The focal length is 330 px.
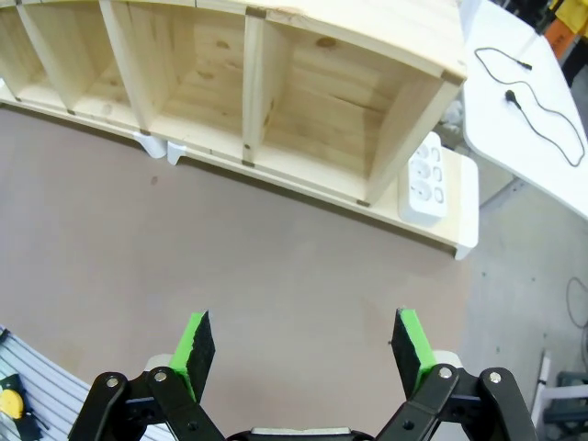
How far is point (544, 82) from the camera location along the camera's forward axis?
0.927 m

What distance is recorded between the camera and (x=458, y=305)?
0.535 meters

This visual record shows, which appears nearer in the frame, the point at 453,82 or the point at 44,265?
the point at 453,82

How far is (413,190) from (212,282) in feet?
1.124

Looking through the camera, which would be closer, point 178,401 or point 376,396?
point 178,401

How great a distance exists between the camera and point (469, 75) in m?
0.811

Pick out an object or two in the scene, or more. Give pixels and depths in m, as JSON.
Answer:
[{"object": "white desk", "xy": [514, 148], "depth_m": 0.727}]

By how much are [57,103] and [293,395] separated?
2.214 feet

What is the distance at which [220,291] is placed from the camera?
1.607 feet

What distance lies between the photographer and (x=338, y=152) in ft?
1.749

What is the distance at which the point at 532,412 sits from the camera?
1.289 metres

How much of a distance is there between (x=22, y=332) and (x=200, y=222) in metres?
0.374

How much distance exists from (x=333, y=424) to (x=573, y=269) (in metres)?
2.272

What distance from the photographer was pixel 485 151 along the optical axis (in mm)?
699

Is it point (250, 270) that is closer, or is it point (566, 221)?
point (250, 270)

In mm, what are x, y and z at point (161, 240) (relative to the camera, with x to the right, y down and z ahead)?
(-213, 20, 506)

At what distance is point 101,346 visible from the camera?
427 mm

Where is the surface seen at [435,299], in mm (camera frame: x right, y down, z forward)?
(243, 123, 533)
